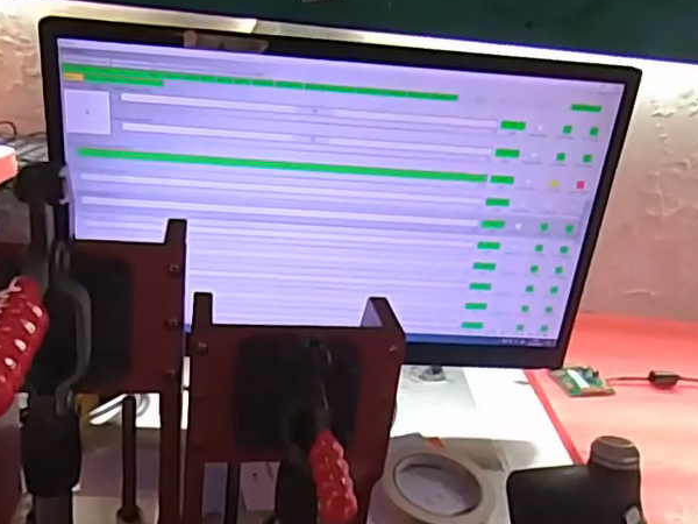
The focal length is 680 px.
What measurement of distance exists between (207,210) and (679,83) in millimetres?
600

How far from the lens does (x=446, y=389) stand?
2.507ft

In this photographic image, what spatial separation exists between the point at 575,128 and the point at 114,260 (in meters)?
0.442

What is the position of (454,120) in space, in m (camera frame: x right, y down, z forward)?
(0.091, -0.123, 0.591)

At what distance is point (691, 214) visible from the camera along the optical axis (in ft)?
2.996

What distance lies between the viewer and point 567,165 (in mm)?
617

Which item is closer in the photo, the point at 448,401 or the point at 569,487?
the point at 569,487

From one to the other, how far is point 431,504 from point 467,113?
1.111 feet

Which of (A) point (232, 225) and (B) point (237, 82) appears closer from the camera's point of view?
(B) point (237, 82)

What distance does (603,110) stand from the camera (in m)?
0.594

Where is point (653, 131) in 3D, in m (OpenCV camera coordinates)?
(0.378, -0.164, 0.857)

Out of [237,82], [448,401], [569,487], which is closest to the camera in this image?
[569,487]

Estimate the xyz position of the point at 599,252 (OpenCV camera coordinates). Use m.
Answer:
(0.340, -0.014, 0.939)

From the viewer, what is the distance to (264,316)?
674 millimetres

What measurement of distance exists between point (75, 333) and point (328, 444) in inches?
4.37

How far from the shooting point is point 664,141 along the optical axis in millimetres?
869

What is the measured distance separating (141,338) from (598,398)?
0.591 metres

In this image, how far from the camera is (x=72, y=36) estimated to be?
530mm

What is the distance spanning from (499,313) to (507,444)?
0.436 feet

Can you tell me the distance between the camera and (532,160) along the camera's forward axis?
24.14 inches

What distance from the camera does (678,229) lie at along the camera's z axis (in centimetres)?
91.6

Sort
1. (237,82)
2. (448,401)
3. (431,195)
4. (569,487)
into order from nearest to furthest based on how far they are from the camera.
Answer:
(569,487), (237,82), (431,195), (448,401)

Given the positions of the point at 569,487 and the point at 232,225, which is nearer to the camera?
the point at 569,487
